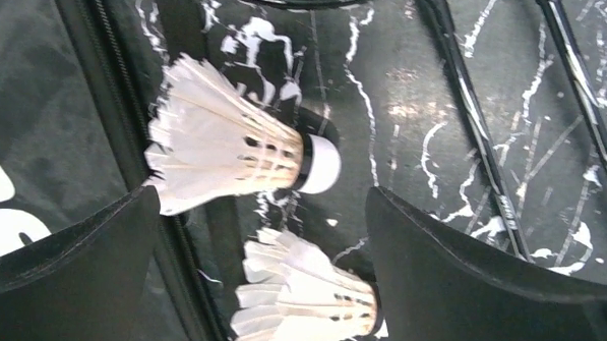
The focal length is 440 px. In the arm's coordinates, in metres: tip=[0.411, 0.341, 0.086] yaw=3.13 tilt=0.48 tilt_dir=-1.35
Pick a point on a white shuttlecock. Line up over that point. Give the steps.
White shuttlecock: pixel (225, 153)
Spot straight below the gripper: (271, 161)
Gap right in the picture ≈ -0.017 m
Gap up in the picture ≈ 0.007 m
Picture right, in the arm's axes = (cos(yaw), sin(yaw)) = (cos(3.13), sin(3.13)) = (-1.000, 0.012)
Picture up, in the arm's axes = (-sin(yaw), cos(yaw)) = (-0.012, -1.000)
Move = gap right × picture right + gap up × picture up = -0.017 × (-1.000, 0.012) + 0.007 × (-0.012, -1.000) = (0.017, -0.007) m
Target = tip + move = (0.411, 0.341) + (0.017, -0.007) = (0.428, 0.334) m
Length of the move = √(0.017² + (-0.007)²) = 0.018 m
Already lined up (within 0.02 m)? 0.018 < 0.02, so yes
